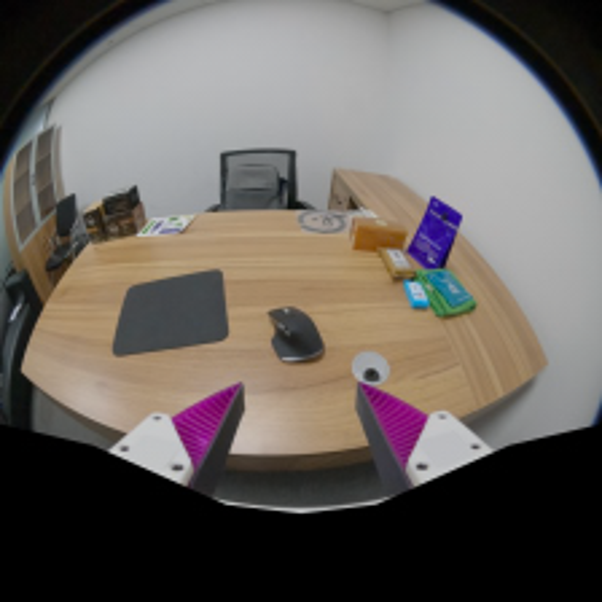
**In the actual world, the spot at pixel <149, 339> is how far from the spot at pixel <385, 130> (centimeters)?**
200.5 centimeters or so.

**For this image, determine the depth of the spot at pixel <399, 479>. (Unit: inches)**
2.6 inches.

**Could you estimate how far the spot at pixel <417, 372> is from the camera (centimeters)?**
The spot at pixel <417, 372> sits about 37.8 centimeters away.

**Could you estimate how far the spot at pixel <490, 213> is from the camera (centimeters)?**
About 67.0 centimeters.

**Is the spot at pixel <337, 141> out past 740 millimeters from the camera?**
yes

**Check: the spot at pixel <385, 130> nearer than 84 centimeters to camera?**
no

